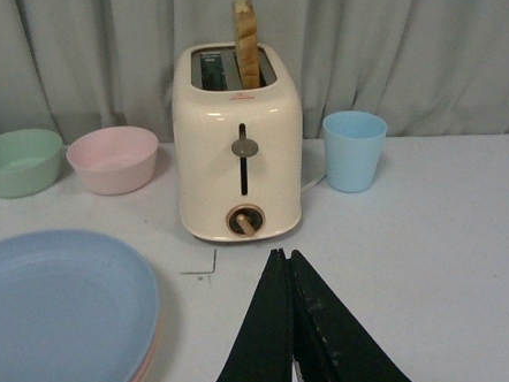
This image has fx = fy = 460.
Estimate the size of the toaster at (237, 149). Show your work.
Actual size ≈ 18.5 cm
Endpoints: (237, 69), (237, 242)
Apparent size = 242 - 69 = 173 px
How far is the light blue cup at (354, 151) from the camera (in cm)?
58.8
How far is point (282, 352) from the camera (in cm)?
6.9
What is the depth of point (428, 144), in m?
0.684
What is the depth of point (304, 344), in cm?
7.8
